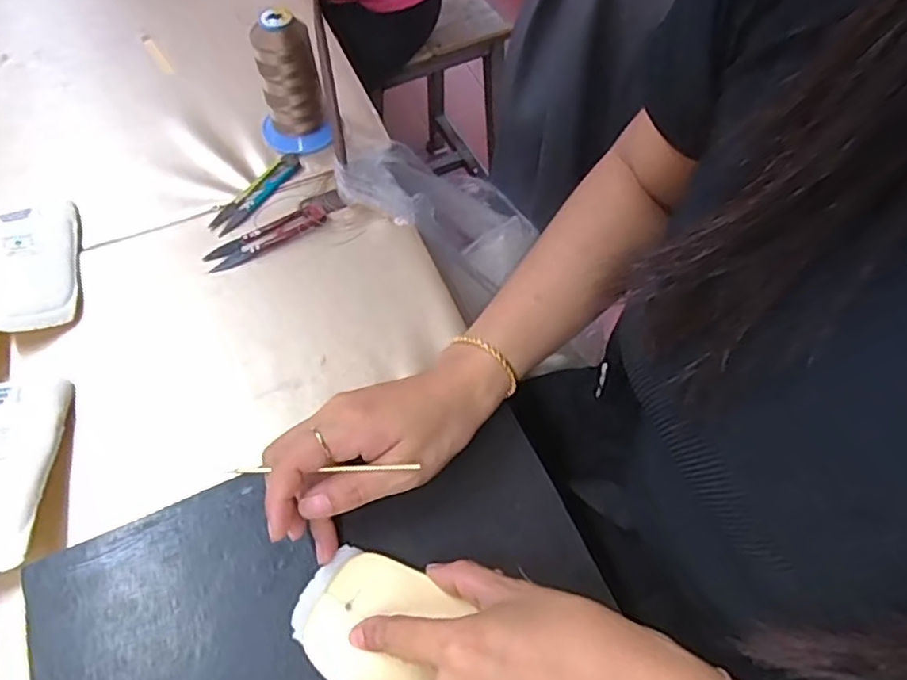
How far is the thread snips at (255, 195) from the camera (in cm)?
54.2
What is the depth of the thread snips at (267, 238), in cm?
51.5
